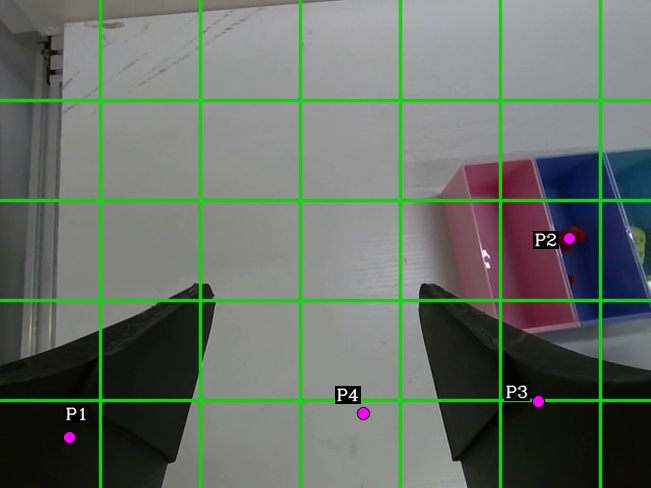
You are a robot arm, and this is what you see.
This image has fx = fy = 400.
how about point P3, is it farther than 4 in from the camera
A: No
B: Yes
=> A
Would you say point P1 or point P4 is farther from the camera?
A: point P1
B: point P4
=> B
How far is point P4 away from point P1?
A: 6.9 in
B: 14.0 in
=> B
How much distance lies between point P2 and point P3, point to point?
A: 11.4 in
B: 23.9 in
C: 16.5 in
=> C
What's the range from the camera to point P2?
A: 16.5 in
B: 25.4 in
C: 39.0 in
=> A
